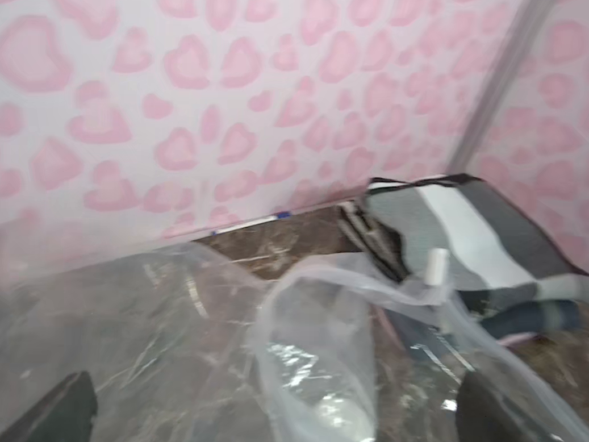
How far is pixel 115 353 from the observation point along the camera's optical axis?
16.15 inches

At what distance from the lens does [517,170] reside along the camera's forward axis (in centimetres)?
80.7

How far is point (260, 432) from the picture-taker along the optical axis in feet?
1.28

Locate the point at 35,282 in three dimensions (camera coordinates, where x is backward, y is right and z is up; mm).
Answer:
(-446, -310, -68)

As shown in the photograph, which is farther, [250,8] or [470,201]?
[470,201]

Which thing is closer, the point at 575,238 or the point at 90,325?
the point at 90,325

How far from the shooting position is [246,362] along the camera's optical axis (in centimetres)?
44.0

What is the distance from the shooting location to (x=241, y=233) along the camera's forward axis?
23.05 inches

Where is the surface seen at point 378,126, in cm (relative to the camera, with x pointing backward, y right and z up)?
(-68.1, 14.9, 16.0)

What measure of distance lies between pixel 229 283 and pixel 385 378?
0.22 meters

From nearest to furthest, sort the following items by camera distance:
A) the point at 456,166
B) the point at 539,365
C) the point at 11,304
the point at 11,304, the point at 539,365, the point at 456,166

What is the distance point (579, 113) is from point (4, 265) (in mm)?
921

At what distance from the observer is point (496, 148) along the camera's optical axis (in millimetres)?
829

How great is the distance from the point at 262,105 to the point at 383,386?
0.36 metres

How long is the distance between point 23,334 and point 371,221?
0.43 metres

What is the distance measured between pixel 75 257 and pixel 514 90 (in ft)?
2.72

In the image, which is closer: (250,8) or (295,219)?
(250,8)

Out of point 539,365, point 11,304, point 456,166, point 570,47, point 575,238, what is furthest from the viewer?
point 456,166

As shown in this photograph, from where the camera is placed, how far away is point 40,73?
355mm

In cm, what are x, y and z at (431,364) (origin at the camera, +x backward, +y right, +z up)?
(-50.0, 16.6, -16.1)

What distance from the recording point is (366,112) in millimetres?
643

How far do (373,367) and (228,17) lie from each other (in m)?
0.42

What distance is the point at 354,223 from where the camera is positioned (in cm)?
56.3
